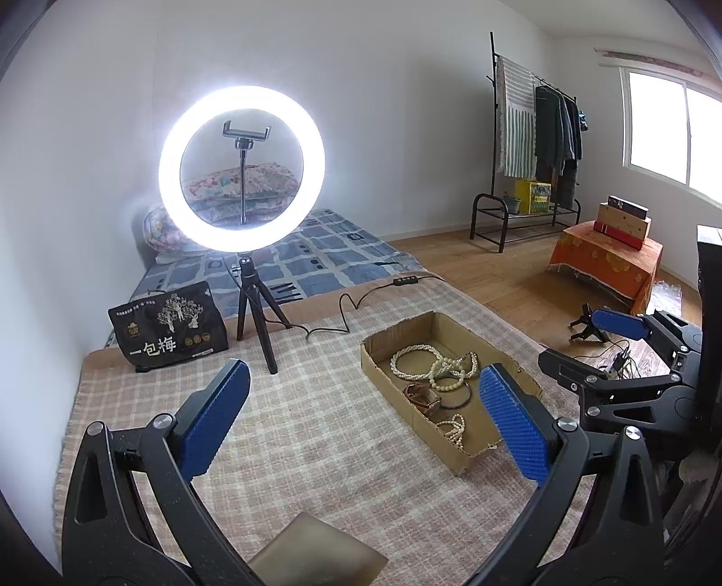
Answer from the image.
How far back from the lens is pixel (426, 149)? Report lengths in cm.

The depth is 178.3 cm.

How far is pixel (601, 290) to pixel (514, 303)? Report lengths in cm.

Best guess: 76.3 cm.

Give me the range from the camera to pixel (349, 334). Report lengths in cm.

Roughly 54.8 cm.

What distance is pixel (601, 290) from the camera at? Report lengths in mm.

Depth: 1266 mm.

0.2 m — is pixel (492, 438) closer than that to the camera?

no

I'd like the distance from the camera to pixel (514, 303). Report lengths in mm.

Looks like 1211 mm.

